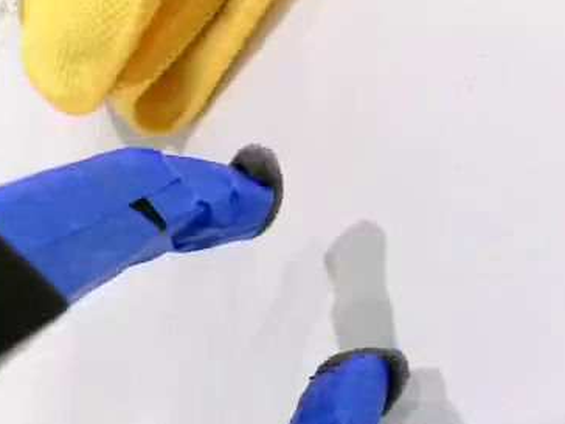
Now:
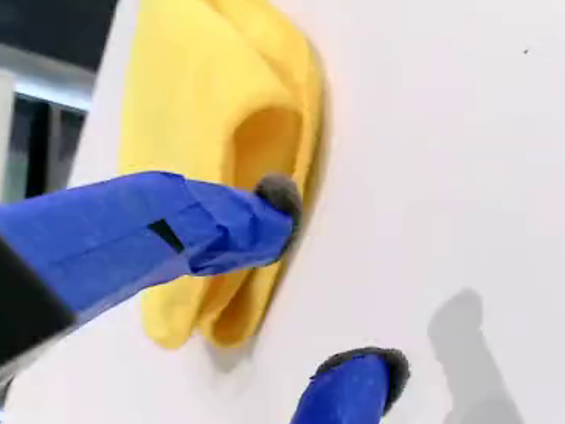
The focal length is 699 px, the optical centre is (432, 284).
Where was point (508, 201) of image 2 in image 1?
out of view
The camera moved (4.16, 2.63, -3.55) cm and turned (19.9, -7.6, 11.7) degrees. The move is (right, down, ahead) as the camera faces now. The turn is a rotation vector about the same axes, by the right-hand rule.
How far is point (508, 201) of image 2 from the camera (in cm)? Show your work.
Match in image 1: out of view, so can't triangulate
Depth ~ 16.0 cm
